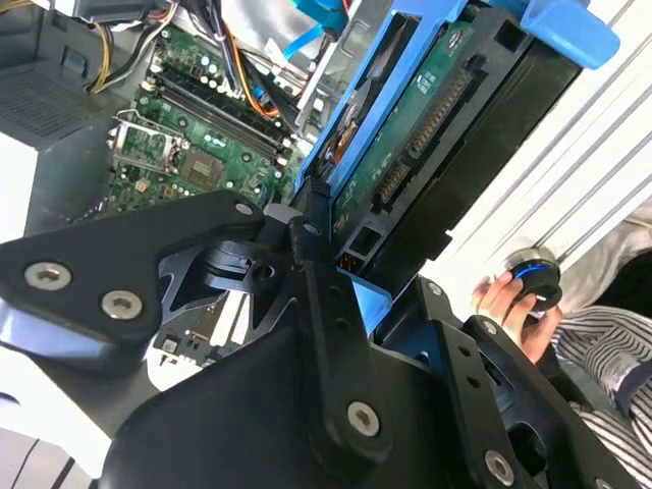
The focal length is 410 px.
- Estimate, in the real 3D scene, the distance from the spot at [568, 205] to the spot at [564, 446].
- Close to 45.5cm.
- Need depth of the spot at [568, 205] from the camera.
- The depth is 46.8cm.
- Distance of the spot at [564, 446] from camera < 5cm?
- No.
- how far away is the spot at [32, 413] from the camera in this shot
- About 6.7cm from the camera.
